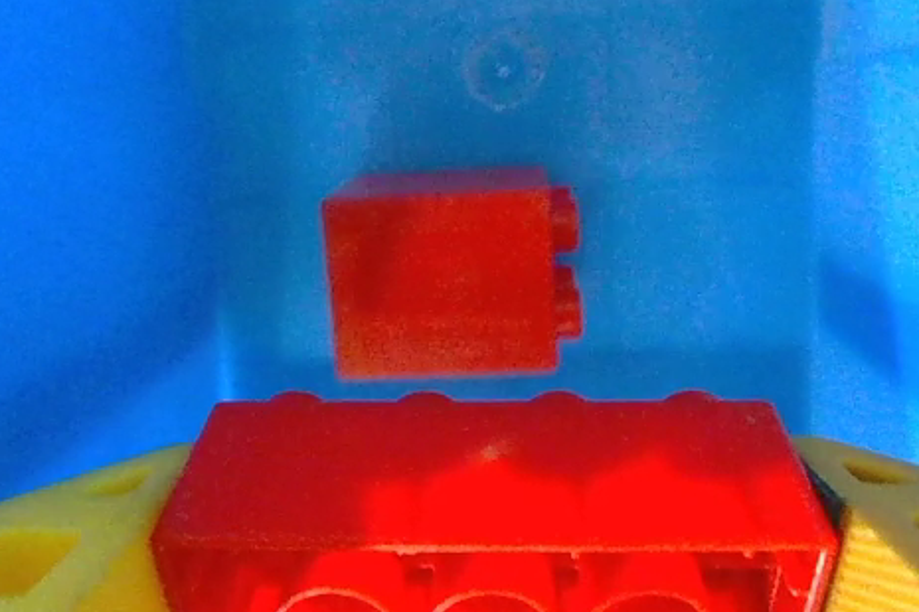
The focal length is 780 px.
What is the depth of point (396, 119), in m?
0.158
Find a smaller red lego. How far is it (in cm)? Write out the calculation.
Pixel: (447, 275)
Edge pixels: (326, 278), (573, 270)
Size in pixels = sqrt((573 - 326)**2 + (278 - 270)**2) = 247 px
True size ~ 4.4 cm
Distance from the camera = focal length * true size / size in pixels = 780 * 4.4 / 247 = 13.9 cm
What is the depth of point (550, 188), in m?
0.137
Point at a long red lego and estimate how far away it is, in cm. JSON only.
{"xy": [493, 496], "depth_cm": 7.1}
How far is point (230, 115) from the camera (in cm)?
16.0
